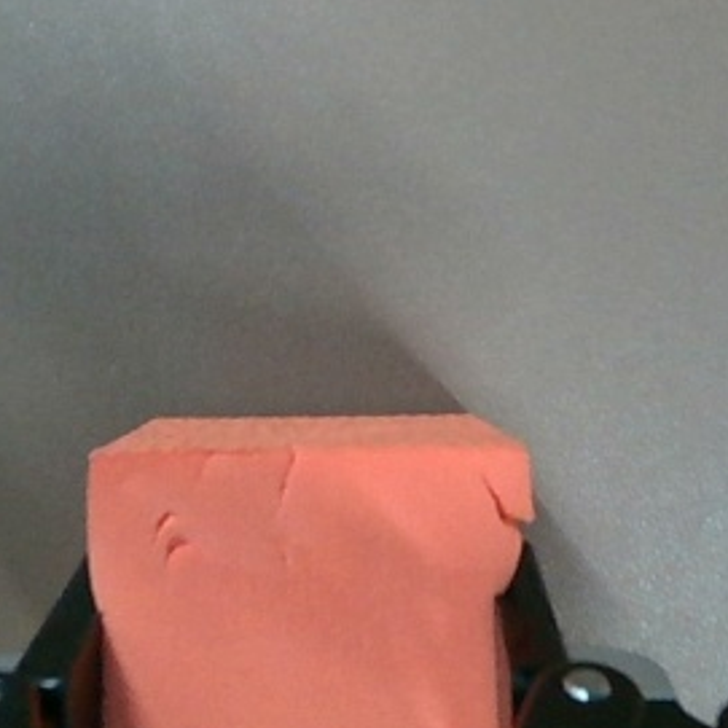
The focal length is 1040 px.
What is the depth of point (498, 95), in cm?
20.7
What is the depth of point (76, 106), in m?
0.21
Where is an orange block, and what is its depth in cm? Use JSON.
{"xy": [299, 573], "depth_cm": 13.5}
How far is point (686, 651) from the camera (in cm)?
18.8
